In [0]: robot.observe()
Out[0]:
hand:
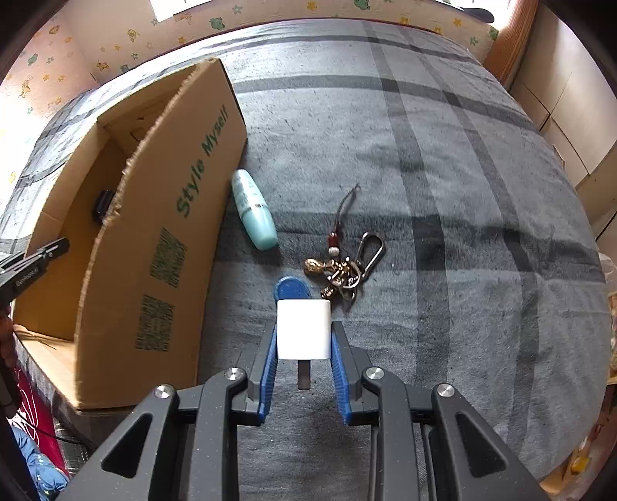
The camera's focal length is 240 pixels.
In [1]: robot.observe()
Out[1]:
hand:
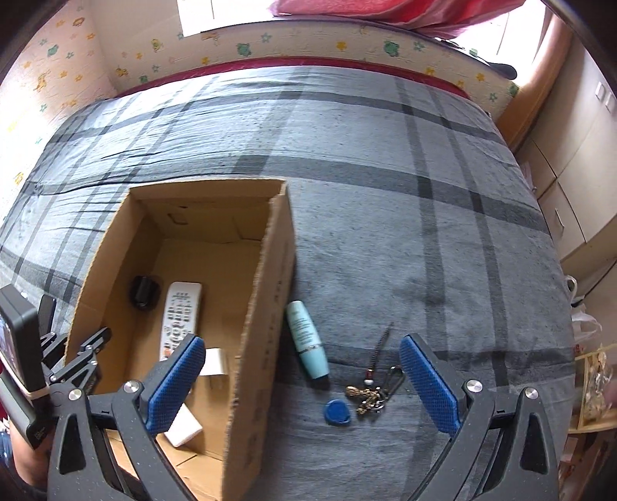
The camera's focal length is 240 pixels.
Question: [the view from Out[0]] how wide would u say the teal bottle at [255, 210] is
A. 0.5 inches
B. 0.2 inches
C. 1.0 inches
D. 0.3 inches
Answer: C

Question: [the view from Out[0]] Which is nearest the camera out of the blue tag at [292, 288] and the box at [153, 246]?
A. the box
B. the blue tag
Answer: A

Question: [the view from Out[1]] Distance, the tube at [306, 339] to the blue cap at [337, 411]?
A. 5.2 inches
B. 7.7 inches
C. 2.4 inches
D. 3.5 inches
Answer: D

